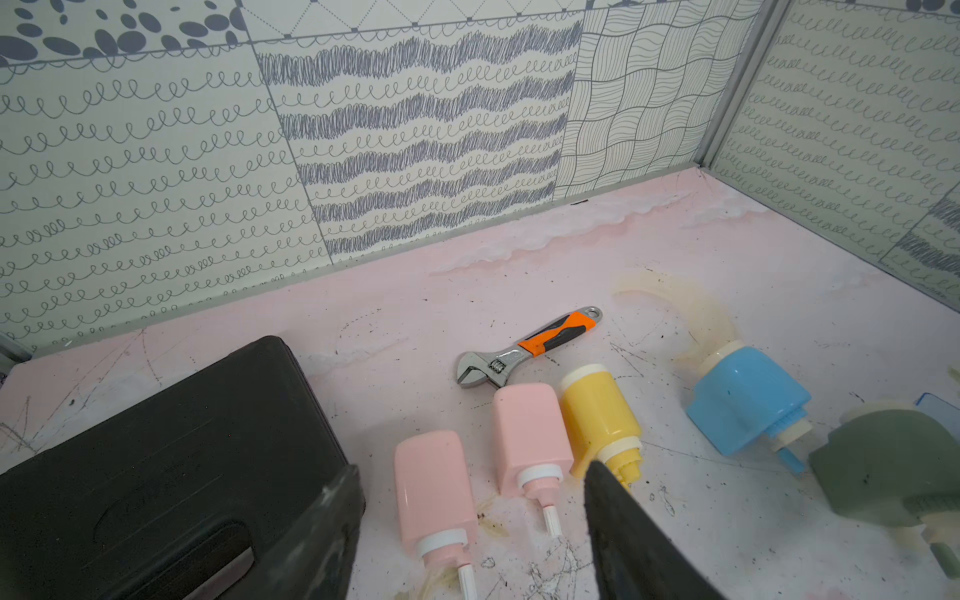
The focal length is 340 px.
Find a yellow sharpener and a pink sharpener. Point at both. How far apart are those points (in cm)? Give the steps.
Yellow sharpener: at (601, 423), depth ≈ 26.3 cm
Pink sharpener: at (535, 457), depth ≈ 25.0 cm
Gap in the image plane ≈ 5.7 cm
Depth gap = 26.3 - 25.0 = 1.3 cm
Distance = √(gap in the image plane² + depth gap²) = √(5.7² + 1.3²) = 5.8 cm
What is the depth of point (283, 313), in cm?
44.7
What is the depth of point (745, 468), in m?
0.316
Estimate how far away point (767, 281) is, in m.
0.481
